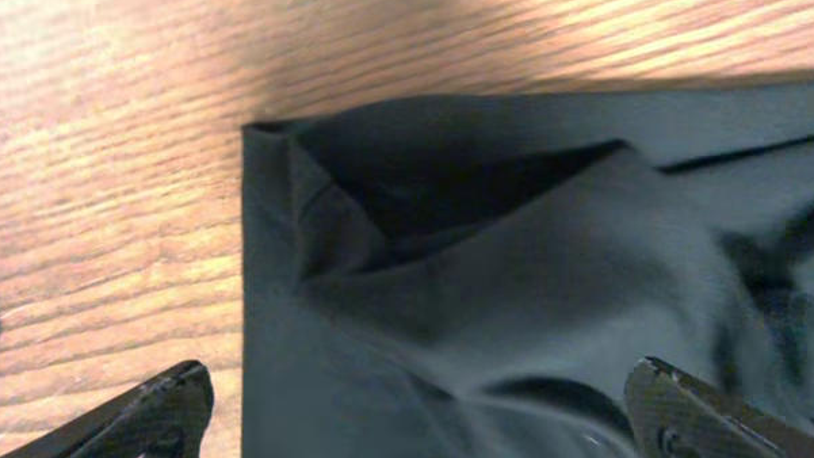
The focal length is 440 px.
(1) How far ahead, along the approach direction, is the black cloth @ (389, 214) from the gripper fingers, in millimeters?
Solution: 93
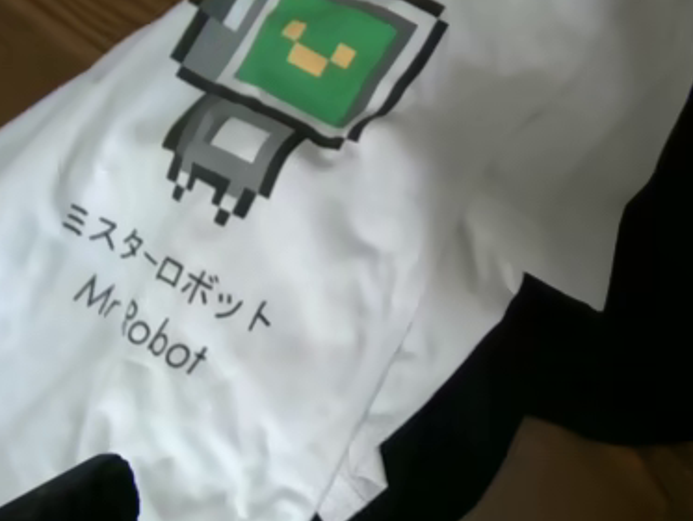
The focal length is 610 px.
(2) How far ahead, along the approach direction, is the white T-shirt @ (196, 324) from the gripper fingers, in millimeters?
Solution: 151
